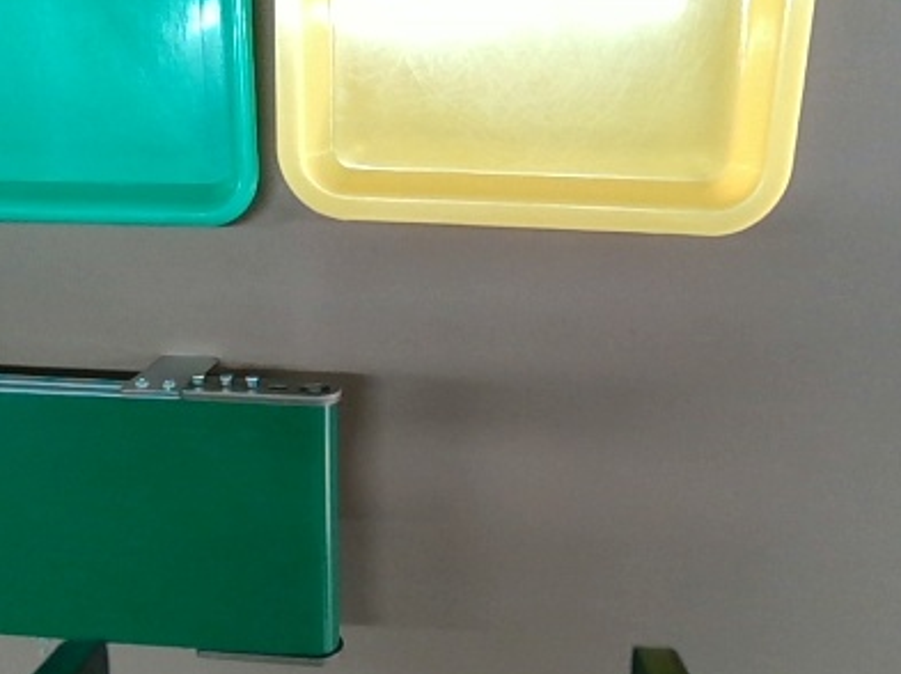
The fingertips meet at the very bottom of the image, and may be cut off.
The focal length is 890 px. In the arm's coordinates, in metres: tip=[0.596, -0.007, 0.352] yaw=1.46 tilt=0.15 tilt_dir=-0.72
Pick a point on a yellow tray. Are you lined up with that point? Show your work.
Yellow tray: at (546, 3)
Where the gripper would land: (465, 302)
Offset right in the image ≈ 0.044 m
Offset up in the image ≈ 0.159 m
Image right, in the arm's axes = (cos(yaw), sin(yaw)) = (cos(1.46), sin(1.46)) = (0.111, 0.994)
Image up, in the arm's axes = (-sin(yaw), cos(yaw)) = (-0.994, 0.111)
Move = offset right × image right + offset up × image up = 0.044 × (0.111, 0.994) + 0.159 × (-0.994, 0.111) = (-0.153, 0.061) m
New position = tip + move = (0.596, -0.007) + (-0.153, 0.061) = (0.443, 0.054) m
Length of the move = √((-0.153)² + 0.061²) = 0.165 m
Lined up (within 0.02 m)? 0.165 ≥ 0.02, so no
